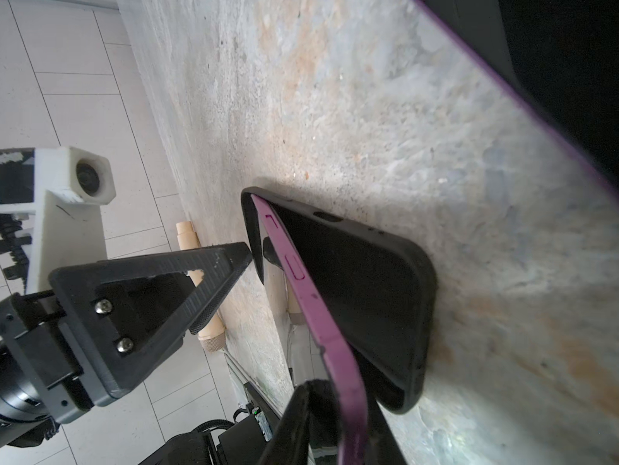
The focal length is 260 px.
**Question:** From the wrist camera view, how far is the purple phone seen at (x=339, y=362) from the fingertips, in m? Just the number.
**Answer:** 0.038

